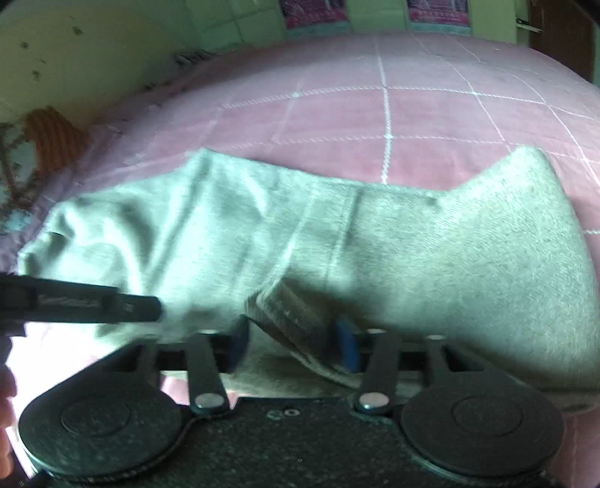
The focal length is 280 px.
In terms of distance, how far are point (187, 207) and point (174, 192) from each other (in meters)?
0.051

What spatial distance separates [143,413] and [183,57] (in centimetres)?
151.5

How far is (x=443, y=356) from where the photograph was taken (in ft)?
0.255

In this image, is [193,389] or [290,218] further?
[290,218]

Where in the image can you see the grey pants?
[431,255]

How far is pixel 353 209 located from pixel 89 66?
4.542 ft

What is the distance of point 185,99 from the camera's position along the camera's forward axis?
0.689 m

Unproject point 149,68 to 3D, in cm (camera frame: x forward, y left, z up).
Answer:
(115.2, 78.8, 104.2)

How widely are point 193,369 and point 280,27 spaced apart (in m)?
2.019

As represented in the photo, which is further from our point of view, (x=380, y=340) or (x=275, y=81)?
(x=275, y=81)

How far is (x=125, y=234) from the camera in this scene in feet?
0.963

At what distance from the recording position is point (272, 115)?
443 millimetres

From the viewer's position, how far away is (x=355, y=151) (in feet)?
1.041

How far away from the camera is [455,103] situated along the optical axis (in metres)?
0.348

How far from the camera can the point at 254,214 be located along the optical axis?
0.255m

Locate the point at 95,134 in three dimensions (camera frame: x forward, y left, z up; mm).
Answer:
(678, 629, 389)

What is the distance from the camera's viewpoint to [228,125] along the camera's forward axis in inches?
18.26

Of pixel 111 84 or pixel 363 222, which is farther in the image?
pixel 111 84
